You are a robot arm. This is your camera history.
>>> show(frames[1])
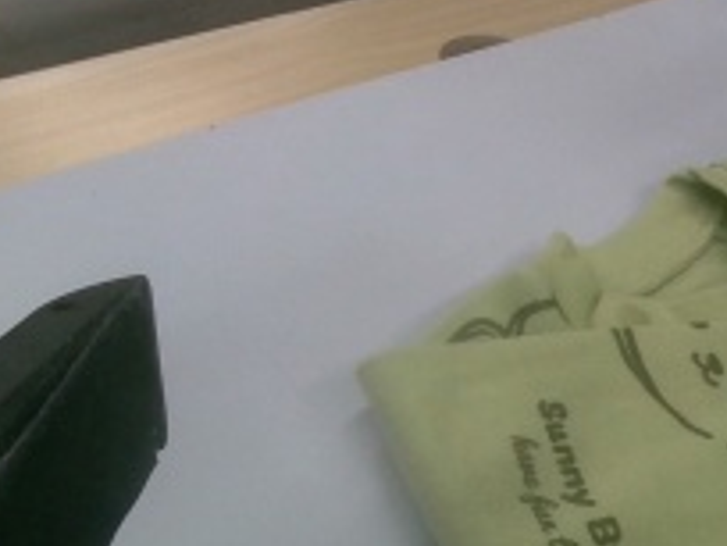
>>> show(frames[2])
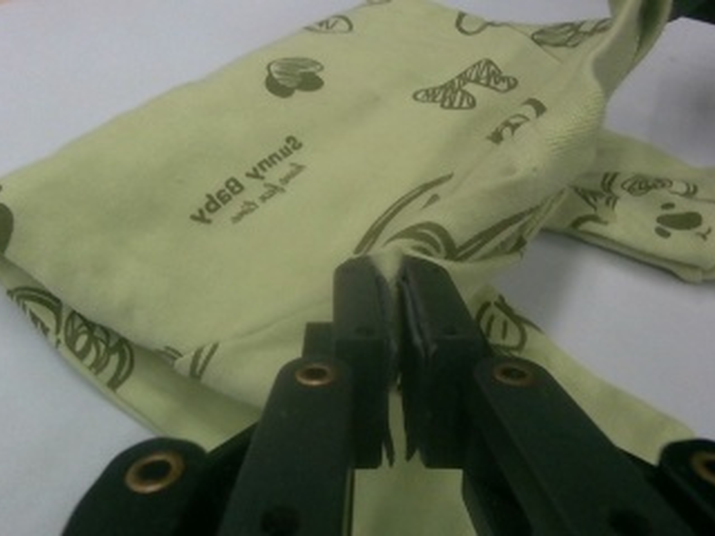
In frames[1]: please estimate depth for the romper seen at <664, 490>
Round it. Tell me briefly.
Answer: 16 cm or so.
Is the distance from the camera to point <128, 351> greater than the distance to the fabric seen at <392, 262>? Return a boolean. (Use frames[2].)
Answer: true
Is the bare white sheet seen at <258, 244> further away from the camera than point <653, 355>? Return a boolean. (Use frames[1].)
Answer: true
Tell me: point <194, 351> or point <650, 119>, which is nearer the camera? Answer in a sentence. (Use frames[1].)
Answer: I'd say point <194, 351>.
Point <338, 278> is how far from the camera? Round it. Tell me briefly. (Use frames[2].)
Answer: Looks like 10 cm.
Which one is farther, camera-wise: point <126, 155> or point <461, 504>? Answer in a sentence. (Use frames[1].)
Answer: Point <126, 155> is more distant.
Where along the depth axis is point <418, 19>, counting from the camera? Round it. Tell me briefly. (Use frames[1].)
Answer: 39 cm.
